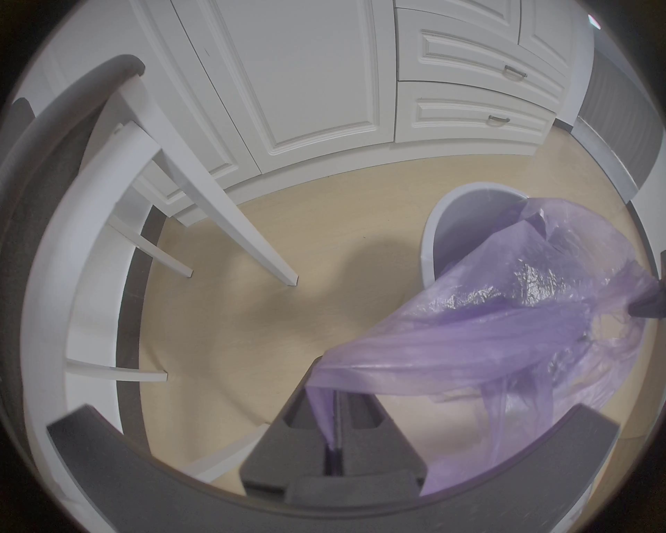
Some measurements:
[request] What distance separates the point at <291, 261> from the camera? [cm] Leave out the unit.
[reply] 43.9
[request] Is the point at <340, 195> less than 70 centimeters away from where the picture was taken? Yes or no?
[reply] Yes.
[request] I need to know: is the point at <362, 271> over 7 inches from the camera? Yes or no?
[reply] Yes.
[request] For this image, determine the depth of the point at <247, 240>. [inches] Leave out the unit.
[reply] 9.2
